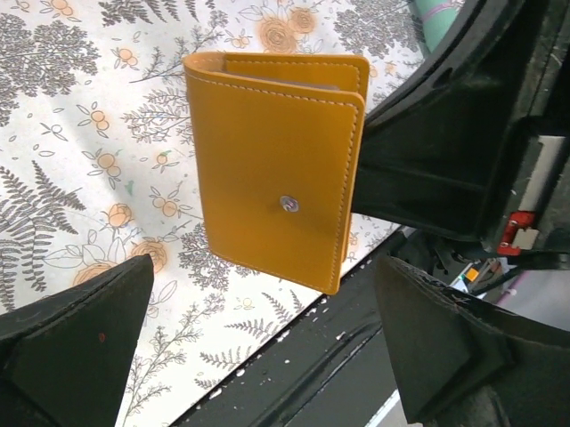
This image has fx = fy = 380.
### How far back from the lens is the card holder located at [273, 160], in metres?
Approx. 0.146 m

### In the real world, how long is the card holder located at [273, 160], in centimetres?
Approx. 9.8 cm

